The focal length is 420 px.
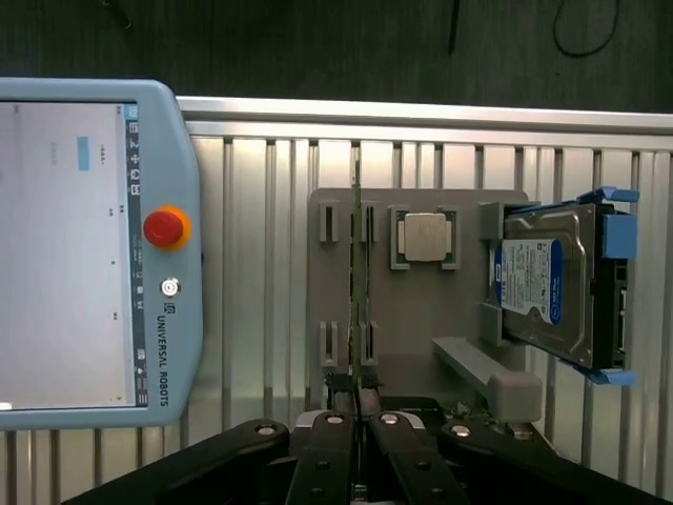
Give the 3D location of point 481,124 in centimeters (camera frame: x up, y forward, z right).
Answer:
(12.9, 40.2, 14.2)

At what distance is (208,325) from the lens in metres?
0.390

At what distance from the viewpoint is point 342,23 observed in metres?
1.238

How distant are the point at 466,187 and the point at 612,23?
1.357m

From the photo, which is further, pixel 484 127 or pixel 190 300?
pixel 484 127

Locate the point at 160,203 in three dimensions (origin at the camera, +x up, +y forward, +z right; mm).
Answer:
(45, 345, -146)

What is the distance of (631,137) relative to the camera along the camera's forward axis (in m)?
0.407

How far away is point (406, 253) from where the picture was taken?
0.375 meters

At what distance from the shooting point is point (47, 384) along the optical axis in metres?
0.356

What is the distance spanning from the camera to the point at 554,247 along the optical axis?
28.5 centimetres

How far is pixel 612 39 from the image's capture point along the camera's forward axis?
1302mm

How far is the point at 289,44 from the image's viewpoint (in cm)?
122.8

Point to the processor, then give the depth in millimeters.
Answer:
(426, 236), 376 millimeters

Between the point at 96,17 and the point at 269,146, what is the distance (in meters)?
1.183

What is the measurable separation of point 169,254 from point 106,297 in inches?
2.68

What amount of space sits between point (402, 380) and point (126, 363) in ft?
0.817

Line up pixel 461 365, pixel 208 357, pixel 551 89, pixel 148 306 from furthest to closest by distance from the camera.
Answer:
1. pixel 551 89
2. pixel 208 357
3. pixel 148 306
4. pixel 461 365

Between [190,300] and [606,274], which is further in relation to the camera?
[190,300]
